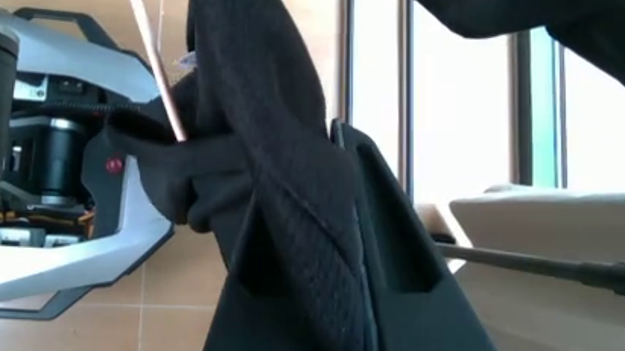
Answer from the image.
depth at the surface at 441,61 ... 1.34 metres
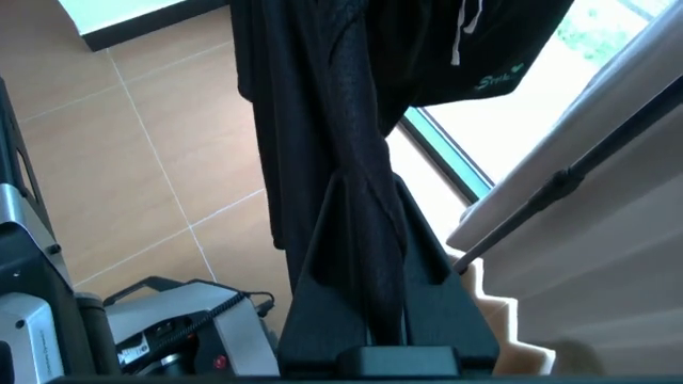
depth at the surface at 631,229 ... 0.64 metres
